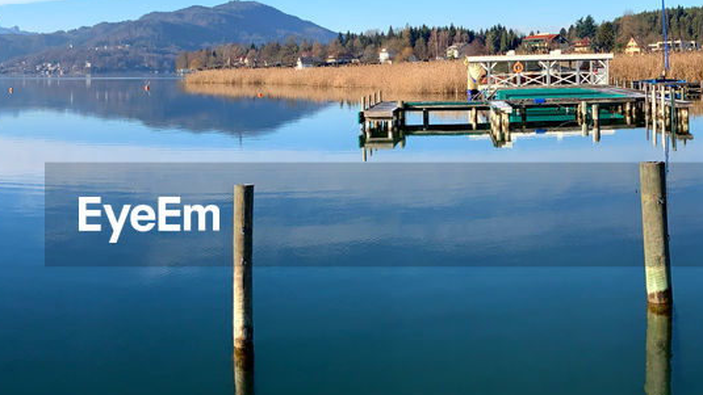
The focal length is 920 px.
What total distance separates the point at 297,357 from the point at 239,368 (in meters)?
1.10

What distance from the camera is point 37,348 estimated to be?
13.9 m

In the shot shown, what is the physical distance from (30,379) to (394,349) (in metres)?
5.29

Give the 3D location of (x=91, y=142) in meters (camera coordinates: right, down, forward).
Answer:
(-14.03, -2.95, 48.48)

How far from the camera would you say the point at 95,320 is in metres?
15.2

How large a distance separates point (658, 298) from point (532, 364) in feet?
9.90

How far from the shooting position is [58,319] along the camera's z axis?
50.2 ft

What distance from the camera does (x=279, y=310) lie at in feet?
51.4

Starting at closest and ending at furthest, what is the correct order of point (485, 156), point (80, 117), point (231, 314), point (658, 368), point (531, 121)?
point (658, 368), point (231, 314), point (485, 156), point (531, 121), point (80, 117)

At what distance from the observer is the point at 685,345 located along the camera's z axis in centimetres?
1387

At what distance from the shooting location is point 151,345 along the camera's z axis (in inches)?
549

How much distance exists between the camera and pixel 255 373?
41.7ft

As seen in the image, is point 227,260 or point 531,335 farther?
point 227,260

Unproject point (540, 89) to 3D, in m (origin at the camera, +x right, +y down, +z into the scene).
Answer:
(11.12, -6.36, 55.22)

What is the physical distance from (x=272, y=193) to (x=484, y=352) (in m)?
15.4

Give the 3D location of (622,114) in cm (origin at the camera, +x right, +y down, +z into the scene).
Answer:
(1576, -482, 5482)

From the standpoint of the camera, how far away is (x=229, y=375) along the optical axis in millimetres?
12656

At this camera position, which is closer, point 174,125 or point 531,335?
point 531,335

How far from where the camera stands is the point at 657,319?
14.8m

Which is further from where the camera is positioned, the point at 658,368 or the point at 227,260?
the point at 227,260

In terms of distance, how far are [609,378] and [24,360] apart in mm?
8416

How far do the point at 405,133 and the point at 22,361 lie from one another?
3642 centimetres

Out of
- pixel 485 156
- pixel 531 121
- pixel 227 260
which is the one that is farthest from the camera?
pixel 531 121
